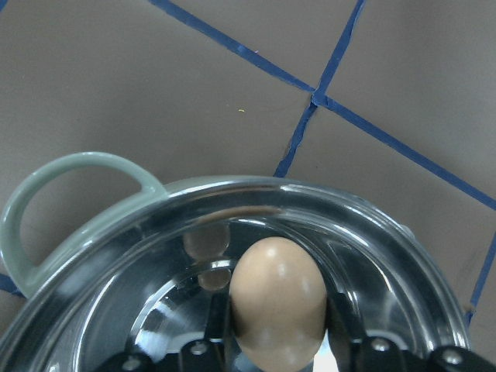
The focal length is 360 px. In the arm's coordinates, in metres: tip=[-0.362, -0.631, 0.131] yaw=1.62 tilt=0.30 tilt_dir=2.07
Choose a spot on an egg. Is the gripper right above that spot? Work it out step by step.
Egg: pixel (277, 294)
Spot straight below the gripper: (277, 315)
Offset right in the image ~ 0.000 m
Offset up in the image ~ 0.009 m
Image right, in the arm's axes = (cos(yaw), sin(yaw)) = (cos(1.62), sin(1.62)) = (-0.049, 0.999)
Image up, in the arm's axes = (-sin(yaw), cos(yaw)) = (-0.999, -0.049)
Move = offset right * image right + offset up * image up = 0.000 * (-0.049, 0.999) + 0.009 * (-0.999, -0.049) = (-0.009, 0.000) m
New position = tip + move = (-0.362, -0.631) + (-0.009, 0.000) = (-0.371, -0.631) m
Length of the move = sqrt((-0.009)**2 + 0.000**2) = 0.009 m
Lined up (within 0.02 m)? 0.009 < 0.02, so yes
